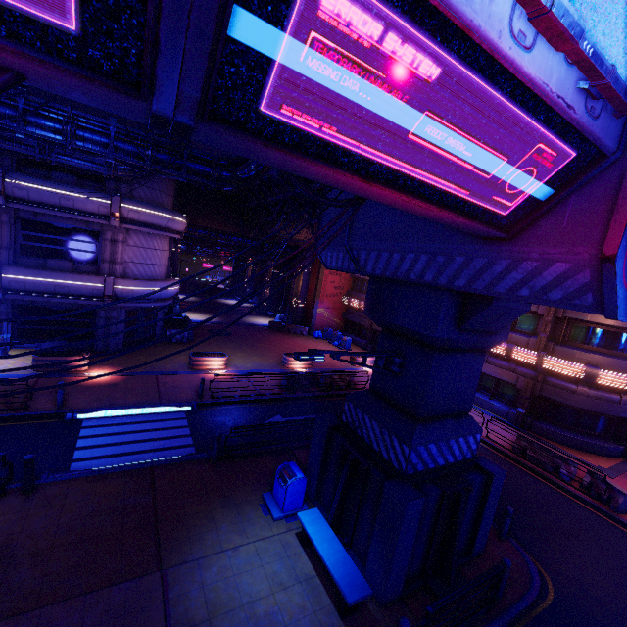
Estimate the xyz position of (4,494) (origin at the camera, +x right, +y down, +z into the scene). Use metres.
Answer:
(-8.24, 4.82, 8.36)

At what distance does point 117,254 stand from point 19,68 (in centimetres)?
1946

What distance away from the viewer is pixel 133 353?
20062 millimetres

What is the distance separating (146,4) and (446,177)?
3166 mm

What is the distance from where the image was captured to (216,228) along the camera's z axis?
3027cm

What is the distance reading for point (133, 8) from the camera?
1.97 m

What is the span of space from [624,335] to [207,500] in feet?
71.0

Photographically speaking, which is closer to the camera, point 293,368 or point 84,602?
point 84,602

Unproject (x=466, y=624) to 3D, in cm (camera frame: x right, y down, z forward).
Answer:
(347, 705, 710)

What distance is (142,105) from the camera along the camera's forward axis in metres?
2.38

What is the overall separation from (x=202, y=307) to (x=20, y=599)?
34658 millimetres

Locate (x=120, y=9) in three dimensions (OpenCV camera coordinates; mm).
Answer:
(-1213, -1907, 1965)

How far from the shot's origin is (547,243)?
179 inches

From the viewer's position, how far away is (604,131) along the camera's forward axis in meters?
3.65

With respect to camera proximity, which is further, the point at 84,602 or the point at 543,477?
the point at 543,477

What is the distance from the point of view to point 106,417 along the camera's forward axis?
13.0 m

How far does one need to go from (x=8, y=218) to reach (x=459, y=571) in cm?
2416

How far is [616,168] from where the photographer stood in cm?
395

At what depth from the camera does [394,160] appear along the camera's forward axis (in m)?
3.35

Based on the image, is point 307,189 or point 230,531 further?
point 230,531

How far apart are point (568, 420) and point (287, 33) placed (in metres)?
23.0

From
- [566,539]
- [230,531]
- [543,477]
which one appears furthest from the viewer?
[543,477]

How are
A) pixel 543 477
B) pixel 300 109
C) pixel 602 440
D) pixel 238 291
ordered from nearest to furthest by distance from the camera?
pixel 300 109
pixel 543 477
pixel 602 440
pixel 238 291
